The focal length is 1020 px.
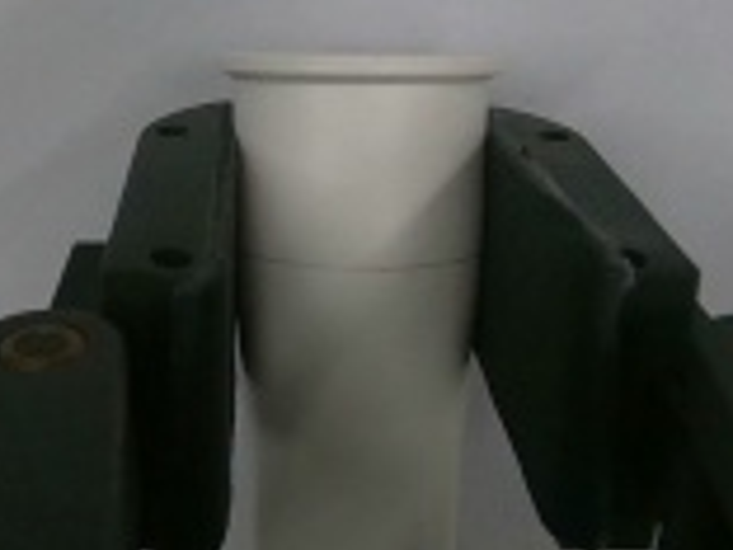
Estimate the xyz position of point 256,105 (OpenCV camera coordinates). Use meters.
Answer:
(-0.010, -0.015, 0.091)

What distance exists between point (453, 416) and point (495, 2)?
0.046 meters

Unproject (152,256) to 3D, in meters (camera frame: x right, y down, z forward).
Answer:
(-0.016, -0.001, 0.077)

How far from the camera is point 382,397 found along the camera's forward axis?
0.309 ft

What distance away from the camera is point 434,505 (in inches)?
3.92

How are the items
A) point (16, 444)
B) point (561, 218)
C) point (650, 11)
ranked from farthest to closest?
point (650, 11), point (561, 218), point (16, 444)

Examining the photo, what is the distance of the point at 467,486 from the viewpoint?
0.117 meters

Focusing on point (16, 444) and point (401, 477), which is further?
point (401, 477)

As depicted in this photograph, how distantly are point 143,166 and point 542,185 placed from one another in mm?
34

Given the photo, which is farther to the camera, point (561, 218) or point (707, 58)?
point (707, 58)

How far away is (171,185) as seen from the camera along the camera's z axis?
8.6cm

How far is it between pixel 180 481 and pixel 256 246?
0.024 meters

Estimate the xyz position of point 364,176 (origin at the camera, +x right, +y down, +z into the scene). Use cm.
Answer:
(0.0, -0.9, 8.9)

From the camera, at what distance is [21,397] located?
0.066 meters

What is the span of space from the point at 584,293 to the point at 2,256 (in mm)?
72

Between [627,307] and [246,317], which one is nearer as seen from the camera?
[627,307]

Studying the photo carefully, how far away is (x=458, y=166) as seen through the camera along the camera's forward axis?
0.093 meters

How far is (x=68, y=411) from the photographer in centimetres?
6.6

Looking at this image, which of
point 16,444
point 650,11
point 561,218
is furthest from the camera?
point 650,11

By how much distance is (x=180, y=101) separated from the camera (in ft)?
0.378

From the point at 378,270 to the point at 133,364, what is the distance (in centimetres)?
2.5

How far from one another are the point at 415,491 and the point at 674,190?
4.5cm

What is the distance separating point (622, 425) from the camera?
8.0 cm
